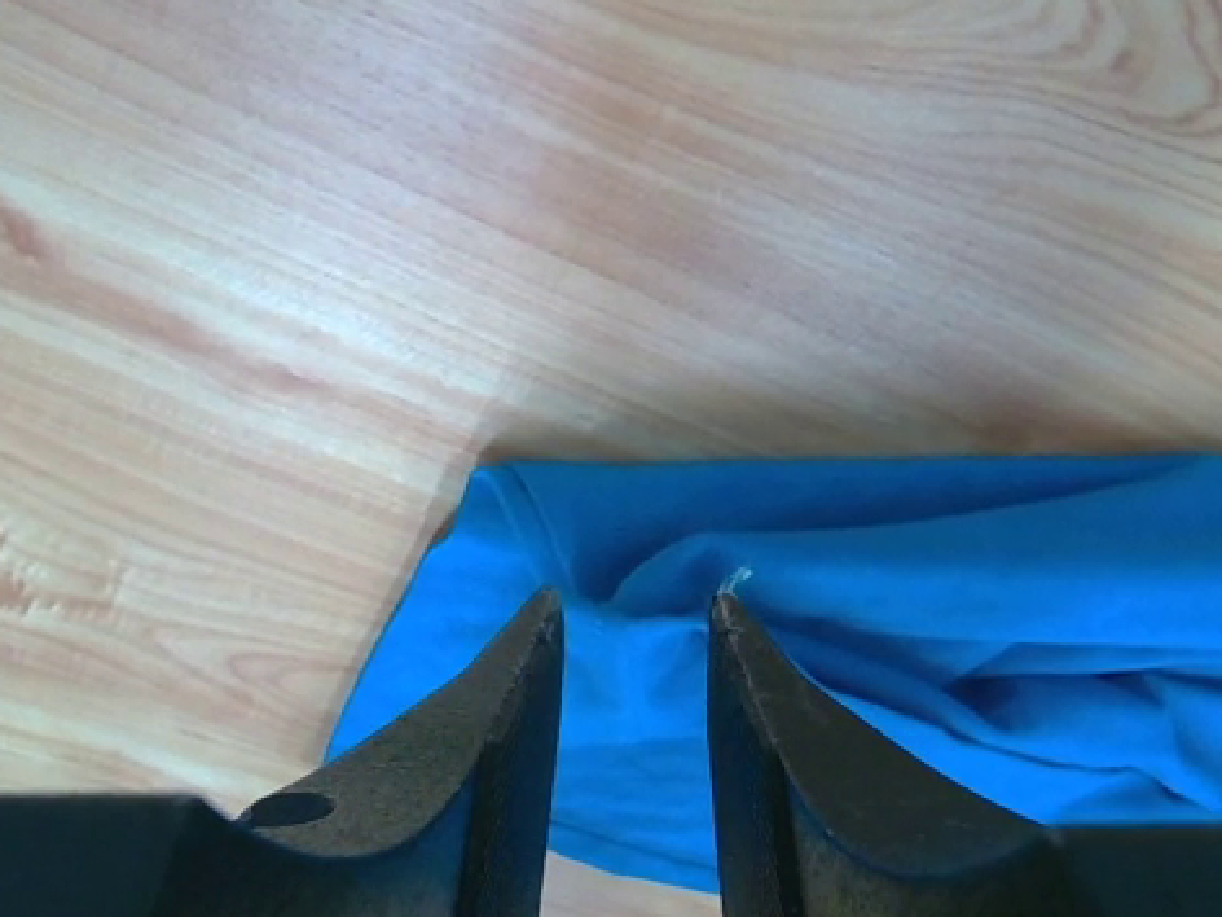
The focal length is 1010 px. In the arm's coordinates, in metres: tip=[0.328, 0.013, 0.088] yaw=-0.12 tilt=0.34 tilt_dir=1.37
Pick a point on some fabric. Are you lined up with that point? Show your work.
Fabric: at (1099, 638)
Where the gripper would land: (627, 394)
Error right in the image: about 0.099 m
Error up in the image: about -0.041 m
Image right, in the arm's axes = (cos(yaw), sin(yaw)) = (cos(-0.12), sin(-0.12)) = (0.993, -0.120)
Image up, in the arm's axes = (-sin(yaw), cos(yaw)) = (0.120, 0.993)
Move = error right * image right + error up * image up = 0.099 * (0.993, -0.120) + (-0.041) * (0.120, 0.993) = (0.093, -0.053) m
Goal = tip + move = (0.328, 0.013) + (0.093, -0.053) = (0.421, -0.040) m
Length of the move = sqrt(0.093^2 + (-0.053)^2) = 0.107 m
Lined up (within 0.02 m)? 0.107 >= 0.02, so no
